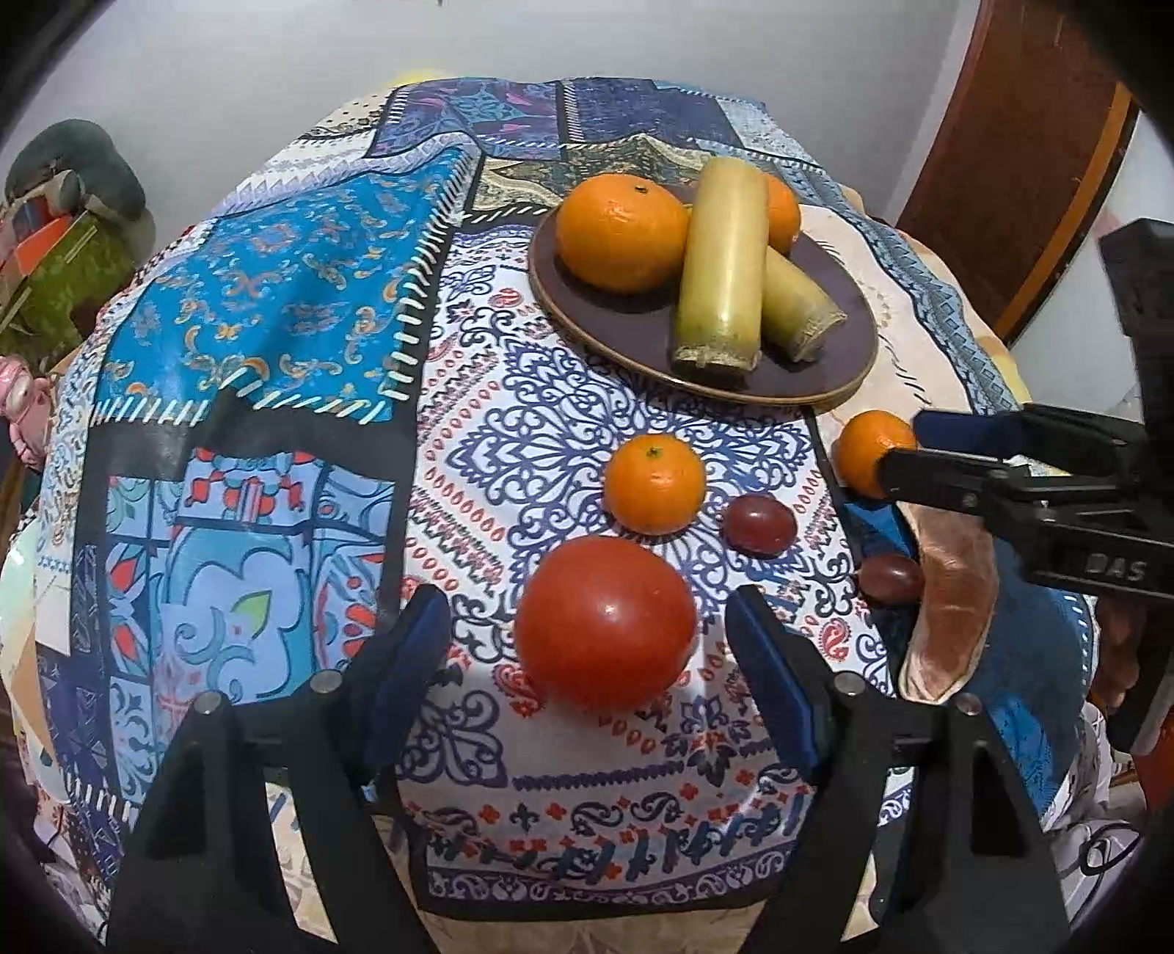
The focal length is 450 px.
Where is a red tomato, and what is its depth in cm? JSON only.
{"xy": [605, 624], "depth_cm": 9.6}
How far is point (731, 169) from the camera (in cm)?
16.7
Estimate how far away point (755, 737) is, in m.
0.11
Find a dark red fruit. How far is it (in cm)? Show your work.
Pixel: (760, 525)
Opposite edges: (755, 554), (763, 494)
Size in pixels = √((763 − 755)² + (554 − 494)²) = 61 px
Actual size ≈ 2.1 cm
Distance from the camera = focal length × actual size / size in pixels = 450 × 2.1 / 61 = 15.5 cm
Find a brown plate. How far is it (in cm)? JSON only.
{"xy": [625, 329], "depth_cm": 19.4}
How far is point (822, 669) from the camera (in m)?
0.08
